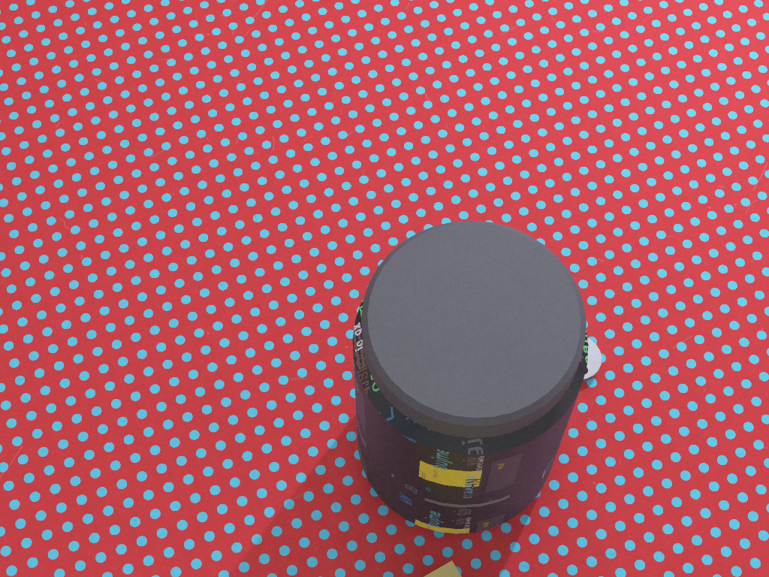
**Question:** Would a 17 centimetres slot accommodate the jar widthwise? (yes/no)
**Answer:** Yes

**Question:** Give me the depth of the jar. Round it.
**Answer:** 42 centimetres

